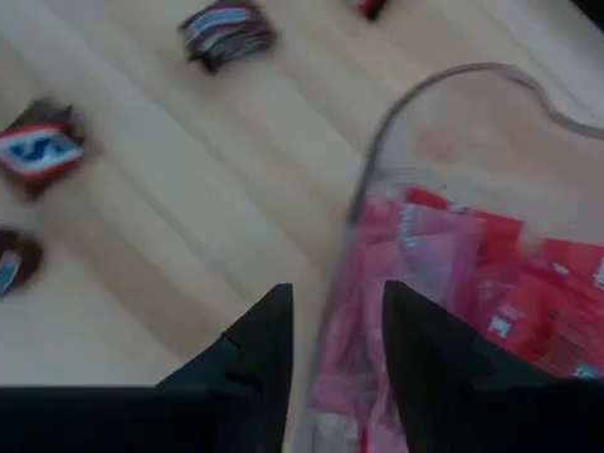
Of point <422, 398> and point <103, 131>, is the latter farther from the camera? (Y/N)
Y
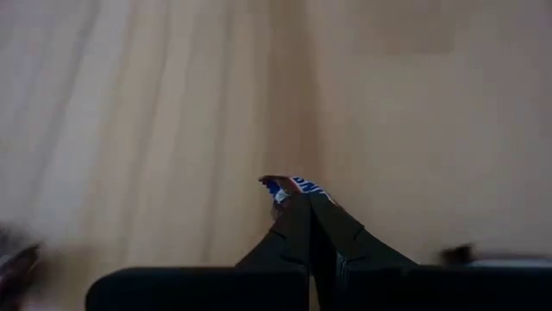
Of point <86, 152> and point <247, 237>, is the latter farther from the camera? (Y/N)
N
